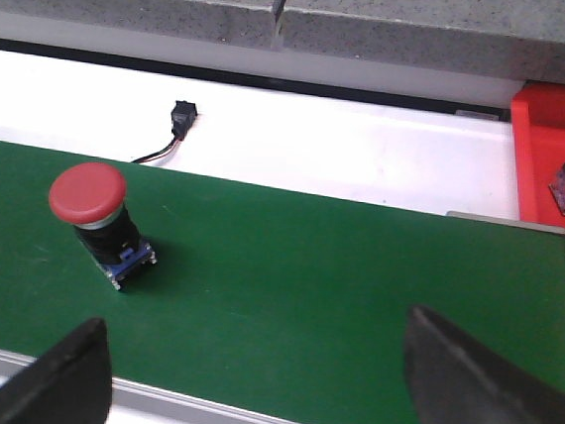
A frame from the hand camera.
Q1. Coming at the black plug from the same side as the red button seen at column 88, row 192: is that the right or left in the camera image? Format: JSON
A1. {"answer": "left"}

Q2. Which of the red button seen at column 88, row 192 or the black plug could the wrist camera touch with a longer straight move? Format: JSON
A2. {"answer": "the black plug"}

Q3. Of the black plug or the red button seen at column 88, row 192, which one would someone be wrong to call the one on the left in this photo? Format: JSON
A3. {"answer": "the black plug"}

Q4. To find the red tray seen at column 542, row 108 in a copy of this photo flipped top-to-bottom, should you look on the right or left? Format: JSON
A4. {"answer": "right"}

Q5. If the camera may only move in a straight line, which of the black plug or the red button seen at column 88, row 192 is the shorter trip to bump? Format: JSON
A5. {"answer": "the red button"}

